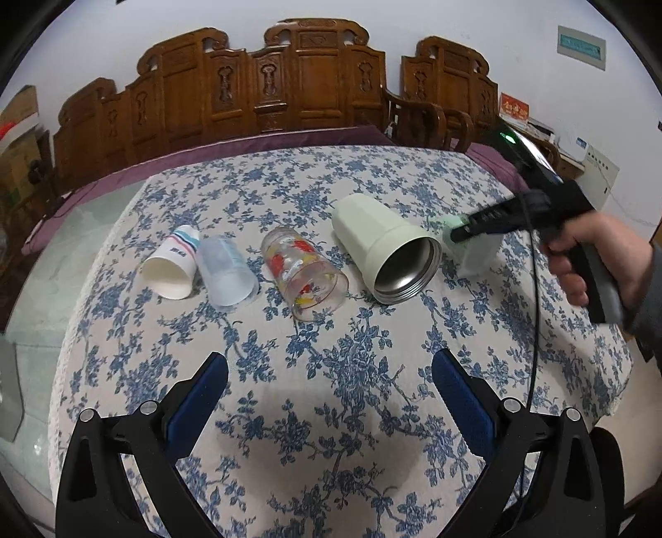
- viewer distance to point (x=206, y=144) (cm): 105.2
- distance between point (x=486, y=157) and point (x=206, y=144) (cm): 141.0
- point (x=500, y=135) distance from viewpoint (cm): 17.6
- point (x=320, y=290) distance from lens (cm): 29.7
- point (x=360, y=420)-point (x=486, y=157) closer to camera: point (x=360, y=420)
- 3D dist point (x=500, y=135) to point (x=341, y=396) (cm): 29.6
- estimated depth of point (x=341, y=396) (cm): 22.0
